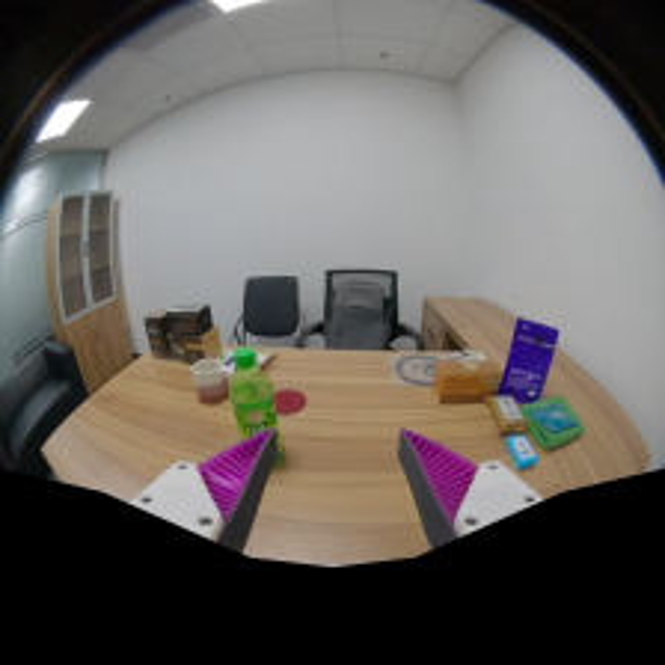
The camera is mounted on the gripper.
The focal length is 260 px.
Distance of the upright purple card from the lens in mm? around 469 mm
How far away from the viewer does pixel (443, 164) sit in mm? around 1499 mm
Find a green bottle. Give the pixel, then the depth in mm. (256, 390), 321 mm
